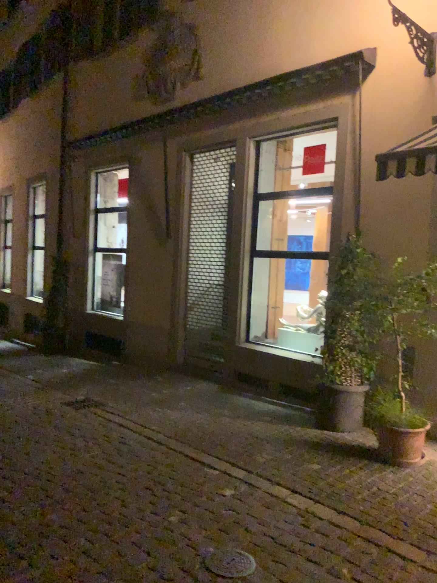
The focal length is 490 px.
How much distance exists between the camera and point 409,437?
4.27 m

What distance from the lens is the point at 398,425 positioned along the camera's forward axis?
4.20 m

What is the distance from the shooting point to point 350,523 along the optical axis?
3375mm

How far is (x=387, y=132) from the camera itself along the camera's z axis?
165 inches

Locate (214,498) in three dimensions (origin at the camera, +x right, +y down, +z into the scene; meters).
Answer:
(-0.03, 1.62, 3.69)

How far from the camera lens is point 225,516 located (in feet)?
11.2

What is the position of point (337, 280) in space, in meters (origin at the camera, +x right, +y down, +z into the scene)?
(1.15, -0.05, 4.70)

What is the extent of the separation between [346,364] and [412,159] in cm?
183

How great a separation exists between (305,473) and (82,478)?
6.10 ft

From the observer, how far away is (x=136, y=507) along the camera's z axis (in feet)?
11.4

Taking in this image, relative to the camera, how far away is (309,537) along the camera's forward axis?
3.19 metres

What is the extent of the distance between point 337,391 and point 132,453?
2018 millimetres

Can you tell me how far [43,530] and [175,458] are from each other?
153cm

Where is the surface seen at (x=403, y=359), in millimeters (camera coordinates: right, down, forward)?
(1727, 696, 4535)

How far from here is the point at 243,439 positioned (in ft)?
15.9

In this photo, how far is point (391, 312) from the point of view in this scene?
444 cm
